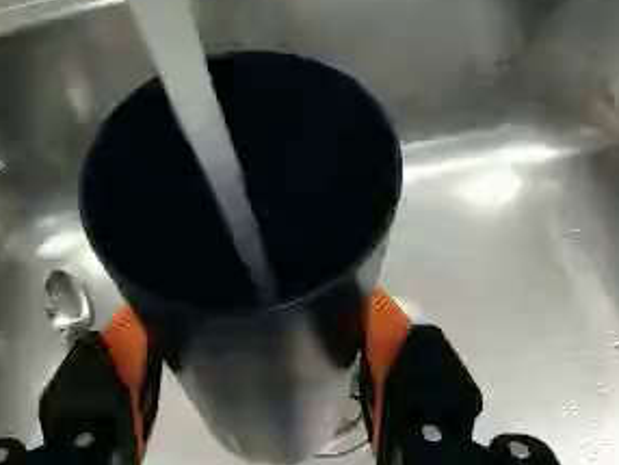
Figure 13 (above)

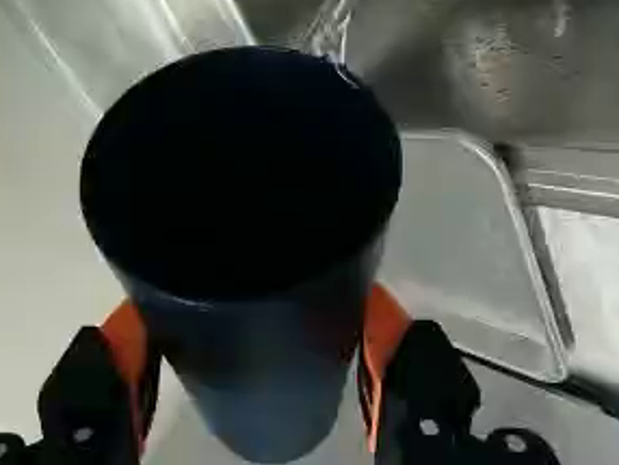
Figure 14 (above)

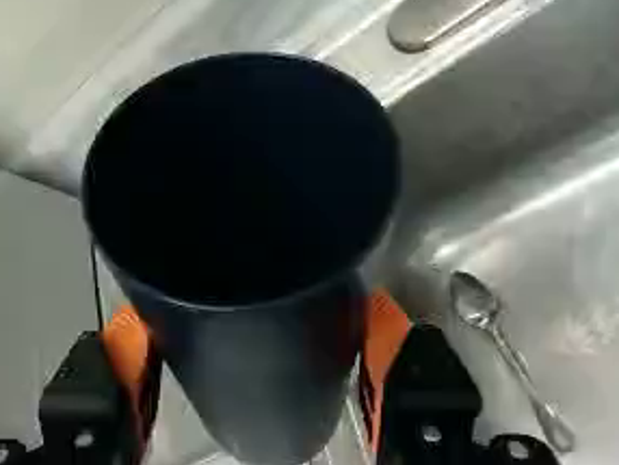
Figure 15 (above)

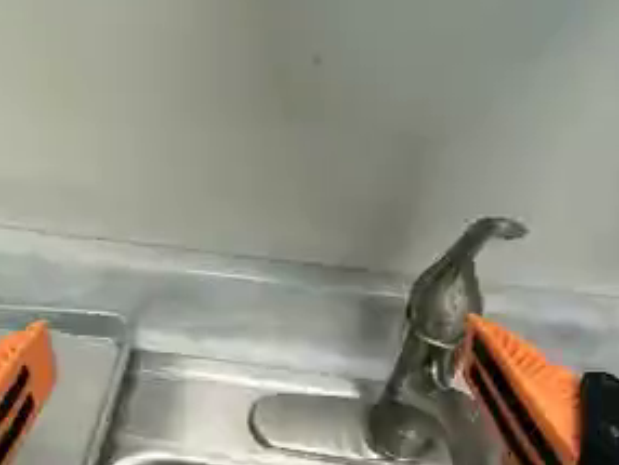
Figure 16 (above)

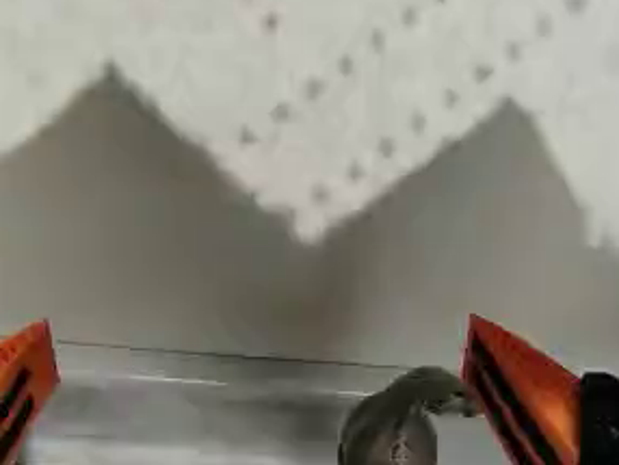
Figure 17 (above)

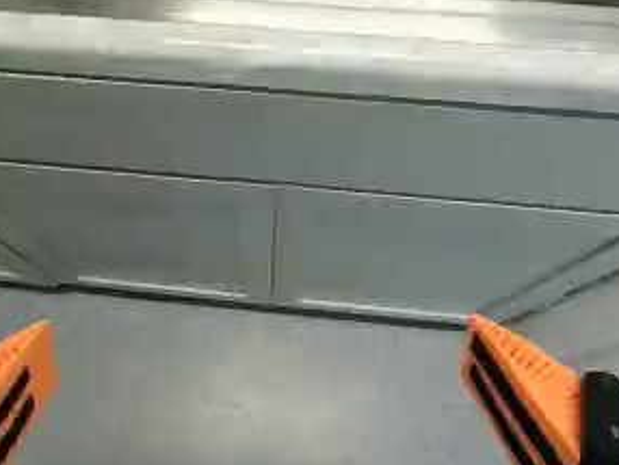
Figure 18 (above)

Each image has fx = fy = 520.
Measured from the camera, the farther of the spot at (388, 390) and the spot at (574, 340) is the spot at (388, 390).
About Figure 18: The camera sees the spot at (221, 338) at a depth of 1107 mm.
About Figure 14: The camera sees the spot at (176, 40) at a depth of 454 mm.
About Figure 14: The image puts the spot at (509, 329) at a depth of 444 mm.
